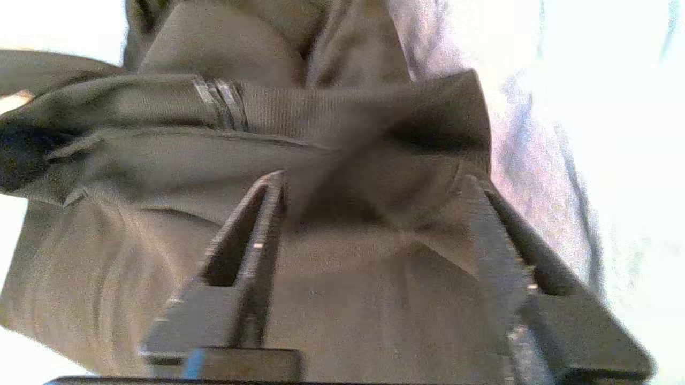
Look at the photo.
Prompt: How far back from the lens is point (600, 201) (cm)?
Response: Approximately 19.4 cm

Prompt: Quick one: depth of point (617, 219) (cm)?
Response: Approximately 18.9 cm

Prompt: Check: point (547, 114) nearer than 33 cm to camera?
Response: Yes

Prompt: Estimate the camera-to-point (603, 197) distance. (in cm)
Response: Approximately 19.3 cm

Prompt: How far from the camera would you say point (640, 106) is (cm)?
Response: Approximately 18.2 cm

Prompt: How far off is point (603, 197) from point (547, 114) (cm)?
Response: Approximately 5.7 cm

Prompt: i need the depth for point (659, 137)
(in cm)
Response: Approximately 17.8 cm

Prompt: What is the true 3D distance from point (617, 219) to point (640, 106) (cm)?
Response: Approximately 6.2 cm

